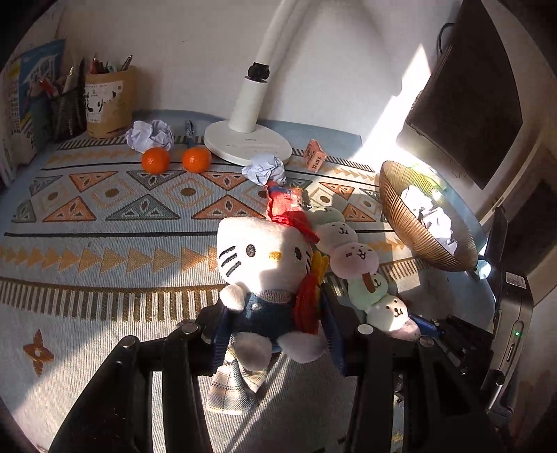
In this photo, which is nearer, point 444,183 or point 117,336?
point 117,336

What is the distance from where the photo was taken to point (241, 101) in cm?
31.1

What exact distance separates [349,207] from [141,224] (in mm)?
299

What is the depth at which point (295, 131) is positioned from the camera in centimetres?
44.5

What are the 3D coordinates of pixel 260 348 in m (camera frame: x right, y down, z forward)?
(-0.008, 0.057, 0.093)

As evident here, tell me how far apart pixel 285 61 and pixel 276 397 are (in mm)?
508

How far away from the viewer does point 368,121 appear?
482 millimetres

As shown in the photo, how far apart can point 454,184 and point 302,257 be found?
4.028ft

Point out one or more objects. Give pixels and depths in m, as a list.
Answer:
- white cat plush (265,258): 0.111 m
- pink block (315,159): 0.351 m

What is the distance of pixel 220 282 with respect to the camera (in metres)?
0.184

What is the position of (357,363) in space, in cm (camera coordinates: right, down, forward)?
(2.9, 4.7, 6.3)

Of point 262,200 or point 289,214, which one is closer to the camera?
point 289,214

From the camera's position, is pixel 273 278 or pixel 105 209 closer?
pixel 273 278

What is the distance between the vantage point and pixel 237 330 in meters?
0.099

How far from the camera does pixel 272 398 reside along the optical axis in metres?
0.130

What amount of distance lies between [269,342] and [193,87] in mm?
433

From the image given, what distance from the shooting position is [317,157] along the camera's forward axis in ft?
1.145

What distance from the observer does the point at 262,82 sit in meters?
0.297
